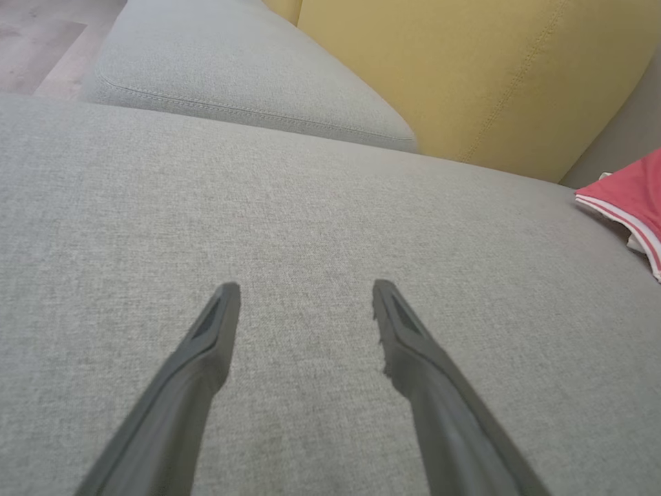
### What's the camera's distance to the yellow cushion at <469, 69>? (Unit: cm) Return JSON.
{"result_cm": 61.1}

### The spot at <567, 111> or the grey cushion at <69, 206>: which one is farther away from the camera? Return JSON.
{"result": "spot at <567, 111>"}

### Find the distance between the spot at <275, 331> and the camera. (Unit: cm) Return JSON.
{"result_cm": 14.3}

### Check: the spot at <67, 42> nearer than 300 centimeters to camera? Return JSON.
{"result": true}

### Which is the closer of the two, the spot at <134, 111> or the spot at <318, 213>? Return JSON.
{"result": "spot at <318, 213>"}

